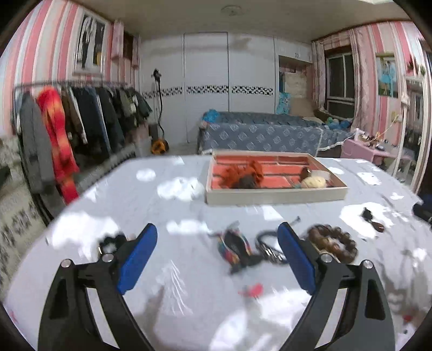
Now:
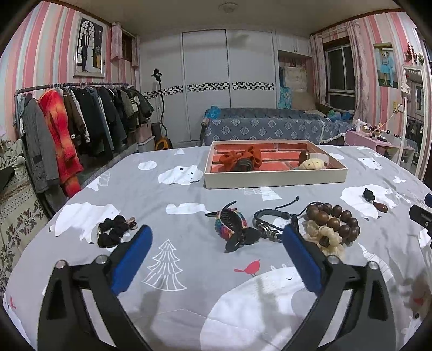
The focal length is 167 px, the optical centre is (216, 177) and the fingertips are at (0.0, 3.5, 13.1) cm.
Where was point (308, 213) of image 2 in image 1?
[309, 236]
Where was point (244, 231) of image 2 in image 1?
[248, 256]
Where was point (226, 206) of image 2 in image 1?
[229, 227]
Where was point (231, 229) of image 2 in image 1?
[235, 253]
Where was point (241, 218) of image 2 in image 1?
[245, 241]
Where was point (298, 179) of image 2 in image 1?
[299, 197]
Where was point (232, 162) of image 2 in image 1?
[233, 177]
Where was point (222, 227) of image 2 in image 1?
[226, 250]
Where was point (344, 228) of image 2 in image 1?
[343, 253]
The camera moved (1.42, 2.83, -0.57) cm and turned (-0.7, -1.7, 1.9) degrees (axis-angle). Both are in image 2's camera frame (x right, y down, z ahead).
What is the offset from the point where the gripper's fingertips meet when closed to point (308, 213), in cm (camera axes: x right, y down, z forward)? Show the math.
Same point in image 1: (309, 236)
Lens distortion: too large to triangulate
Estimated depth: about 20.5 cm
Right of the camera: about 12.9 cm
Down from the camera: about 5.1 cm
From the fingertips = (right, down, depth) - fingertips = (12.9, 5.1, 20.5) - (0.0, 3.5, 13.1) = (12.9, 1.6, 7.4) cm
Is that point where the fingertips would close? no
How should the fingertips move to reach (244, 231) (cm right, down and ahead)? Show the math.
Same point in image 1: (248, 256)
Lens distortion: too large to triangulate
Estimated depth: about 19.2 cm
Right of the camera: about 3.4 cm
Down from the camera: about 6.6 cm
From the fingertips = (right, down, depth) - fingertips = (3.4, 6.6, 19.2) - (0.0, 3.5, 13.1) = (3.4, 3.1, 6.1) cm
Is that point where the fingertips would close? no
